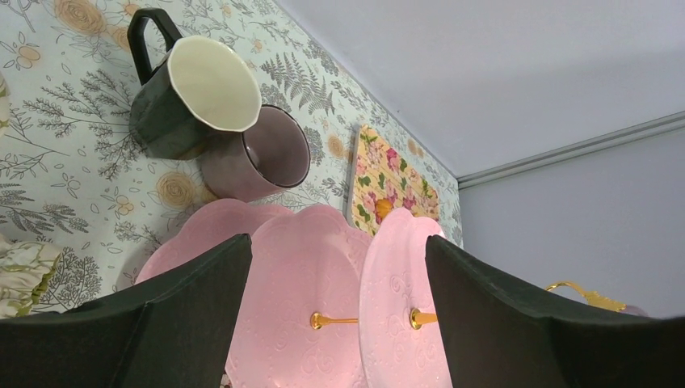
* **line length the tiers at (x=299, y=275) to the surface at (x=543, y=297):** 9.2 inches
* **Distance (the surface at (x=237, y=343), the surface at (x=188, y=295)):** 6.8 inches
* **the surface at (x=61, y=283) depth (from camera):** 10.2 inches
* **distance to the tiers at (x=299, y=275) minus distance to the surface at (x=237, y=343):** 2.2 inches
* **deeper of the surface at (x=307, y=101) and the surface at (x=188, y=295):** the surface at (x=307, y=101)
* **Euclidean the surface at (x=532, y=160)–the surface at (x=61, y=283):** 38.5 inches
